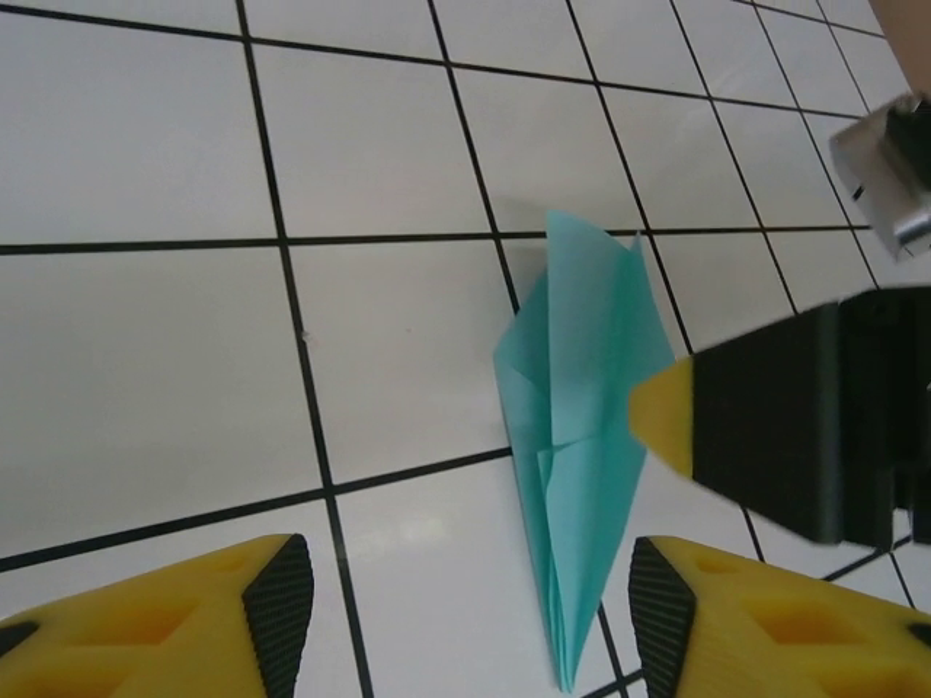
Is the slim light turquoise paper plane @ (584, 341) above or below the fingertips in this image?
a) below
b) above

b

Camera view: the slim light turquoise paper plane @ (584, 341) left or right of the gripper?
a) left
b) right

b

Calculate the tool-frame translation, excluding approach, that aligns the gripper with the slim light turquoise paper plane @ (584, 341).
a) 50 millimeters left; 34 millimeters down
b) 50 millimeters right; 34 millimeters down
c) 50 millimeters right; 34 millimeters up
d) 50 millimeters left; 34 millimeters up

b

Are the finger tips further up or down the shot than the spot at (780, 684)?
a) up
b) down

a

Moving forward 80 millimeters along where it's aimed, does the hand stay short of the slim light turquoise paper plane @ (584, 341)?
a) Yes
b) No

a

